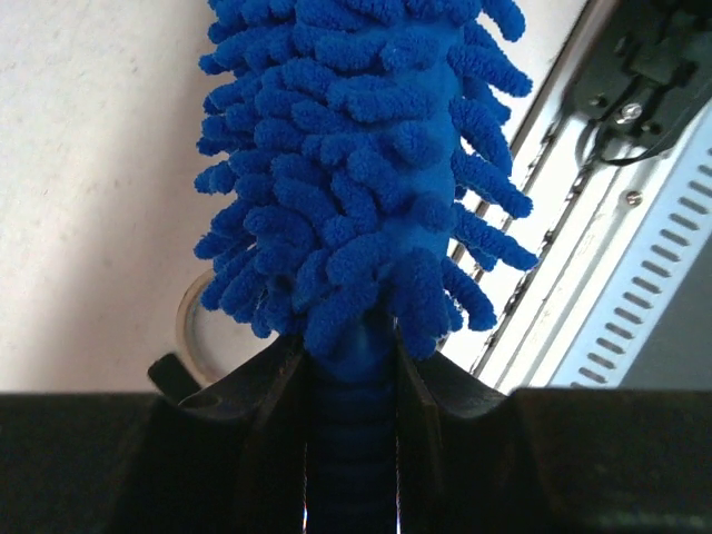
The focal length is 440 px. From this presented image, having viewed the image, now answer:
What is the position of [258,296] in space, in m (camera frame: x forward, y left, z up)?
(0.119, 0.027, -0.008)

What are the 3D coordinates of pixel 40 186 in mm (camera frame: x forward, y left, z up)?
(297, 217, 55)

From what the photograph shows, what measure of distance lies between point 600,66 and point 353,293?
247 millimetres

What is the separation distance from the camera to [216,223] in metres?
0.116

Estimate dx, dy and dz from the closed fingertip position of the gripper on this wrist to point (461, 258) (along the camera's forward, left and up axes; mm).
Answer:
(129, -69, 23)

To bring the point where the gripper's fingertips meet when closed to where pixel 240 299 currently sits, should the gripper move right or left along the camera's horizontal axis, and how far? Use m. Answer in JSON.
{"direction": "left", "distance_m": 0.028}

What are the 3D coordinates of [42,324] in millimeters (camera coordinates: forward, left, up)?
(305, 221, -41)

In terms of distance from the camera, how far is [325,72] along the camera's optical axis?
103 mm

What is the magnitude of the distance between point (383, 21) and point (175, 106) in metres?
0.227

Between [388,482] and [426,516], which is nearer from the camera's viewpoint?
[426,516]

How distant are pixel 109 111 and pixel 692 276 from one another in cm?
39.1

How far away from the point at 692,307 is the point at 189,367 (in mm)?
329

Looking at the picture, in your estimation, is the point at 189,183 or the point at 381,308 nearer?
the point at 381,308

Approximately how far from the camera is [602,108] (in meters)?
0.260

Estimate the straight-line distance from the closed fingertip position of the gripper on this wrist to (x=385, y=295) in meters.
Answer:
0.046

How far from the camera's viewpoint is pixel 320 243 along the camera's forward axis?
10.6cm

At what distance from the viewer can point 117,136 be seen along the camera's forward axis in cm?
29.0

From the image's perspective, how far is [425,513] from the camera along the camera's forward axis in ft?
0.231

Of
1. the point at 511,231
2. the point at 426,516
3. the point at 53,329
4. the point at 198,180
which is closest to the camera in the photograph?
the point at 426,516

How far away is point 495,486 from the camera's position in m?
0.046

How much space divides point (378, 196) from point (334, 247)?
0.051 feet

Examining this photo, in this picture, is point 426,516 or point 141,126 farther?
point 141,126

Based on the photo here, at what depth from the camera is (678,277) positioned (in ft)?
0.888

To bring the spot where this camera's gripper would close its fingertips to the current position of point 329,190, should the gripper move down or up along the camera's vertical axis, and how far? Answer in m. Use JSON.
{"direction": "up", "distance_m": 0.036}

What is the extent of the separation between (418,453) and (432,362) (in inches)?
1.03

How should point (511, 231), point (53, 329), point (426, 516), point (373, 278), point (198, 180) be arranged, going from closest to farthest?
1. point (426, 516)
2. point (373, 278)
3. point (198, 180)
4. point (511, 231)
5. point (53, 329)

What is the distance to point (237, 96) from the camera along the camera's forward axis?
0.117 m
